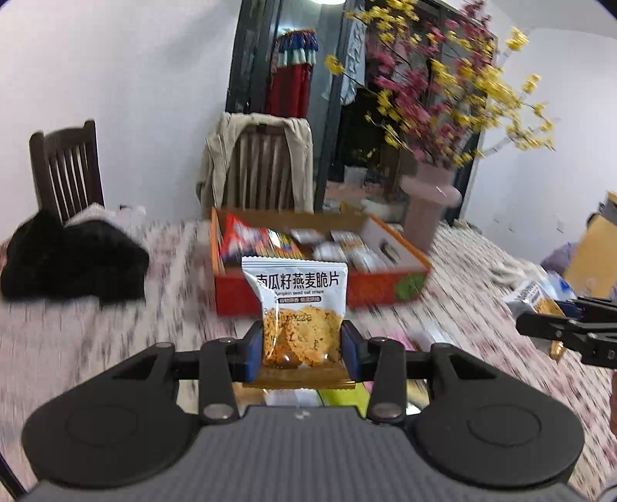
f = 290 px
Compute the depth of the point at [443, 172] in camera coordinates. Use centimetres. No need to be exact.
57 cm
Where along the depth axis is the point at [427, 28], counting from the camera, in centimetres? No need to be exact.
45 cm
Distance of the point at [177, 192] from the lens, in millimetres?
1698 mm
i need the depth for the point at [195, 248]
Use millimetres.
504 mm
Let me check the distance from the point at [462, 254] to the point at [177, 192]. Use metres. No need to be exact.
1.65 m
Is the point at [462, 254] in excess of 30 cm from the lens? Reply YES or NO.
YES
